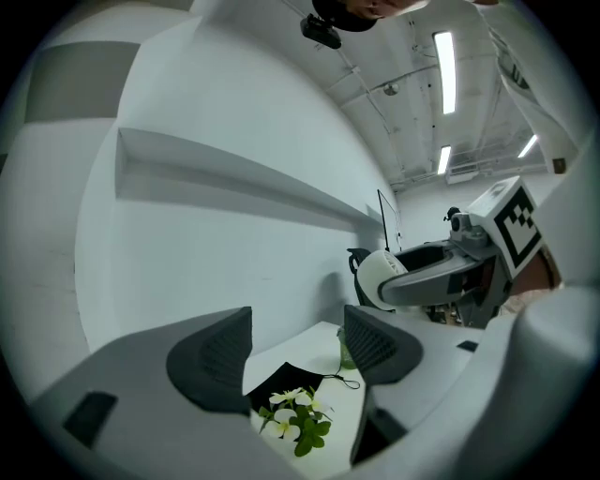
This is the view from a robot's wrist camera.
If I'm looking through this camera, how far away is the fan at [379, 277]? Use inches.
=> The depth is 5.3 inches.
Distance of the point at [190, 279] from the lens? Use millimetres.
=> I'd estimate 398 millimetres.
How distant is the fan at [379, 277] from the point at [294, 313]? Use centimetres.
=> Roughly 66.9 centimetres.
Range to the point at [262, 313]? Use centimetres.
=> It's roughly 56.8 centimetres from the lens.
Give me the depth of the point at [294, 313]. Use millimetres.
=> 692 millimetres.
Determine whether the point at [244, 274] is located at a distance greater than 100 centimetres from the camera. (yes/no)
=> No
